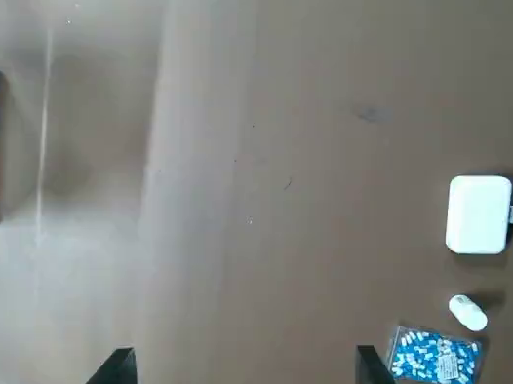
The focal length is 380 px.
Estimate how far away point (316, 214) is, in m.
0.562
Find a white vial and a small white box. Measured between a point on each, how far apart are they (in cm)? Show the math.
White vial: at (461, 306), depth ≈ 54.6 cm
Small white box: at (479, 199), depth ≈ 51.1 cm
Gap in the image plane ≈ 15.5 cm
Depth gap = 54.6 − 51.1 = 3.5 cm
Distance = √(gap in the image plane² + depth gap²) = √(15.5² + 3.5²) = 15.9 cm
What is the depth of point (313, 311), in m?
0.590
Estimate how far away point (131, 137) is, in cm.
55.7
